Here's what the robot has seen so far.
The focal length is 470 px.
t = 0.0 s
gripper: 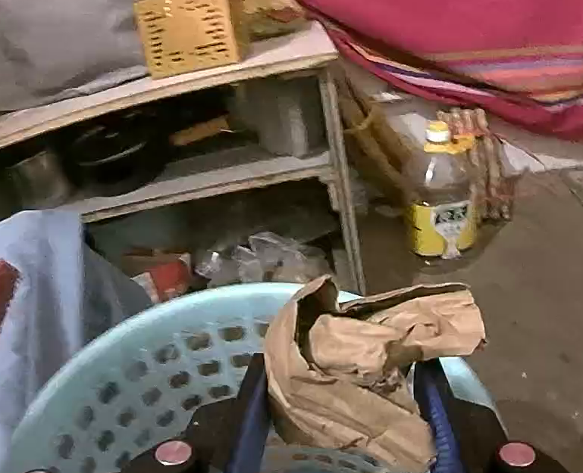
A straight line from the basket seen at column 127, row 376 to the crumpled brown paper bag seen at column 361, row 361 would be 22.2 centimeters long.
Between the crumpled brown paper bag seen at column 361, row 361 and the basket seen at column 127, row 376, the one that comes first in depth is the crumpled brown paper bag.
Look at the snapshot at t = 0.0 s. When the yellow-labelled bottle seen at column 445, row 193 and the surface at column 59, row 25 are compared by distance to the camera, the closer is the surface at column 59, row 25.
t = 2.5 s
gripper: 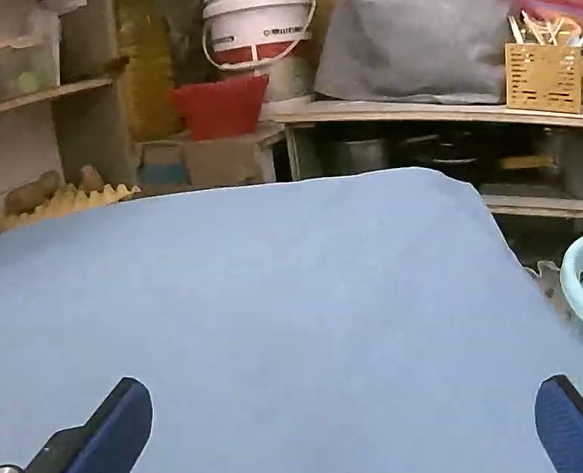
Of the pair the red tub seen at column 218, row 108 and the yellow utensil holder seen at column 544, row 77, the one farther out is the red tub.
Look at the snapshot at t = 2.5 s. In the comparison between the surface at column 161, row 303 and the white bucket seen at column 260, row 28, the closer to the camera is the surface at column 161, row 303.
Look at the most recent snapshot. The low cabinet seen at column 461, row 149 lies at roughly 96.7 centimeters from the camera.
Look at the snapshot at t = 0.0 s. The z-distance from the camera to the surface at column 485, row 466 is 7.1 centimeters.
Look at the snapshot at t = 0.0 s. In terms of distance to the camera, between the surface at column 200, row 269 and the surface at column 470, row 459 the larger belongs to the surface at column 200, row 269.
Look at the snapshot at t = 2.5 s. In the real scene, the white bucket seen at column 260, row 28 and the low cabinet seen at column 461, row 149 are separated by 58.3 centimeters, point to point.
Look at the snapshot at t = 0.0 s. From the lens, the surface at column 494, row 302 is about 92.9 centimeters away.
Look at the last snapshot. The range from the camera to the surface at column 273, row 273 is 42.8 centimeters.
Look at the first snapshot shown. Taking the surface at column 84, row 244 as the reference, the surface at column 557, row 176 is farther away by 79.0 centimeters.
